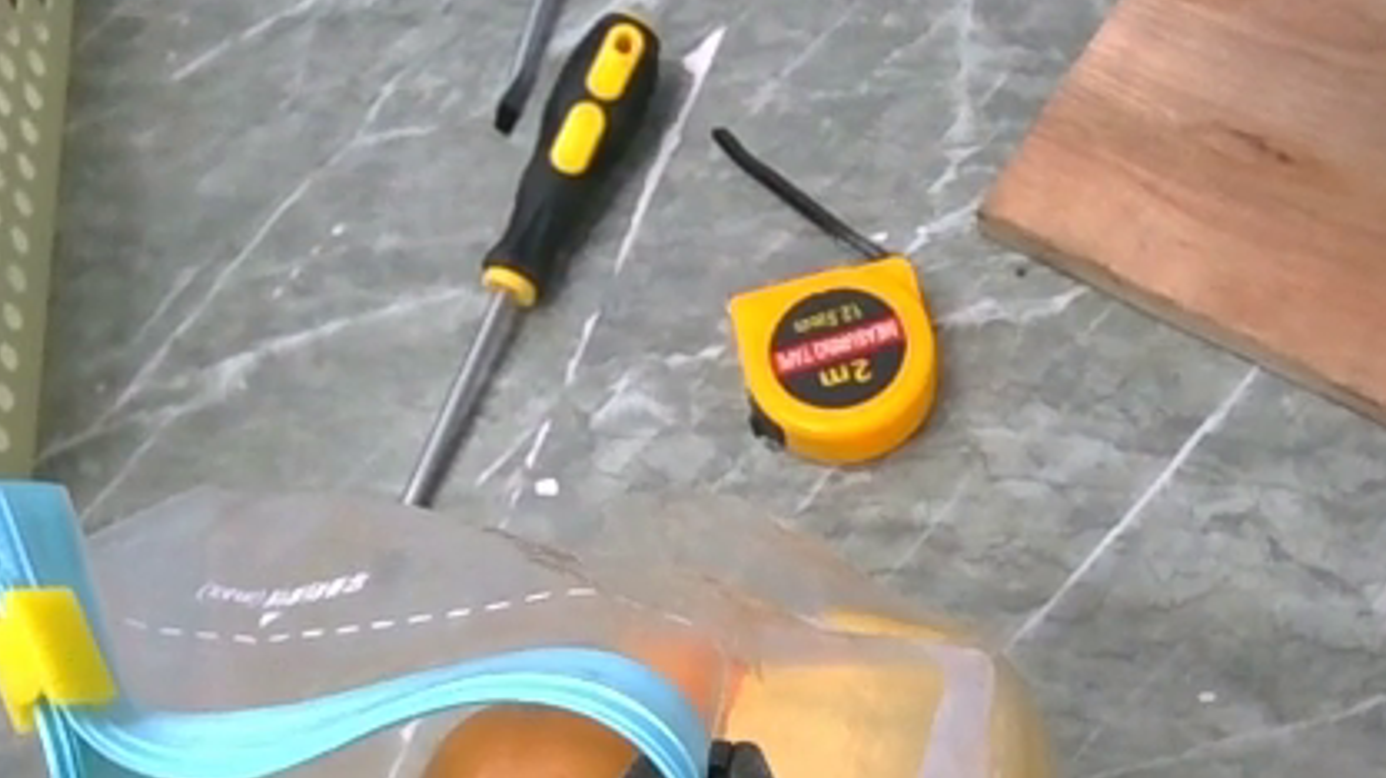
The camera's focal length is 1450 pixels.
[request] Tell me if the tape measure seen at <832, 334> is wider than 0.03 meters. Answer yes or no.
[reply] Yes.
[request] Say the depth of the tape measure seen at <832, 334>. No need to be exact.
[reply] ~0.42 meters.
